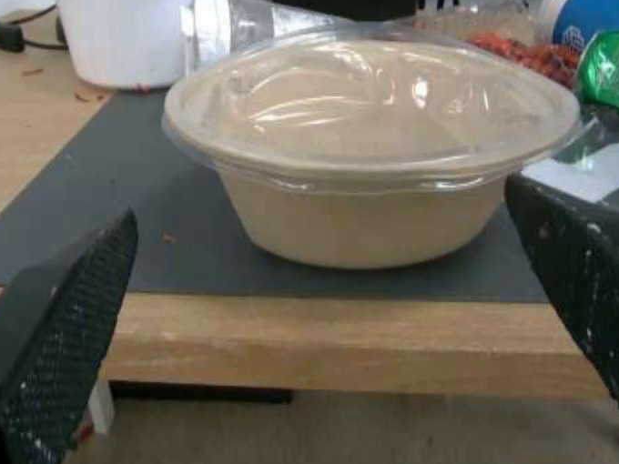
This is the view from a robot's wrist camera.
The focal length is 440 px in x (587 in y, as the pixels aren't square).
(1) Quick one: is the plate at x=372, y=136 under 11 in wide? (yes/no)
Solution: Yes
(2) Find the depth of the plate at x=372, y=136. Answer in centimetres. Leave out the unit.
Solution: 26
